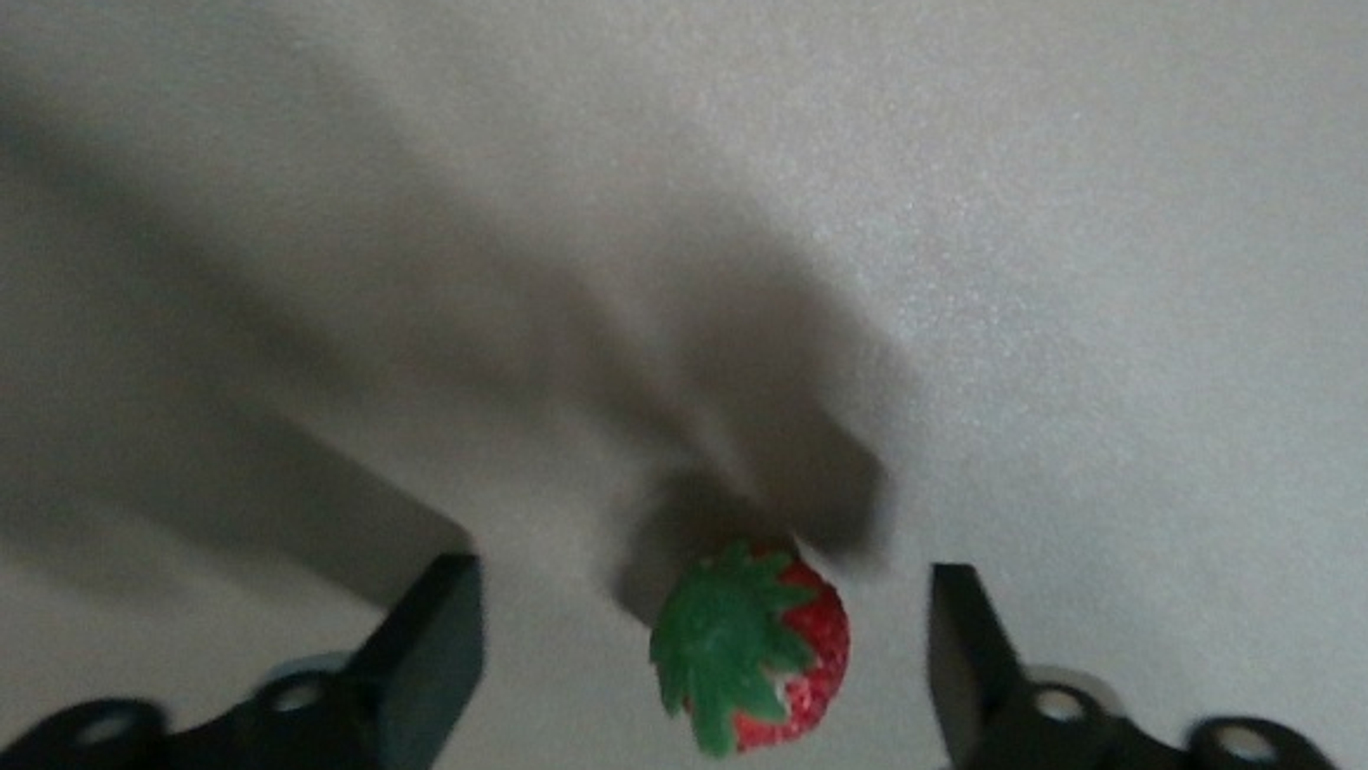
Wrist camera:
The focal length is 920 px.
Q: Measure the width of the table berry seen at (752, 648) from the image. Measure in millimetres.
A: 29 millimetres
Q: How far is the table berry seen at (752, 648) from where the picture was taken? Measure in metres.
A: 0.132 metres
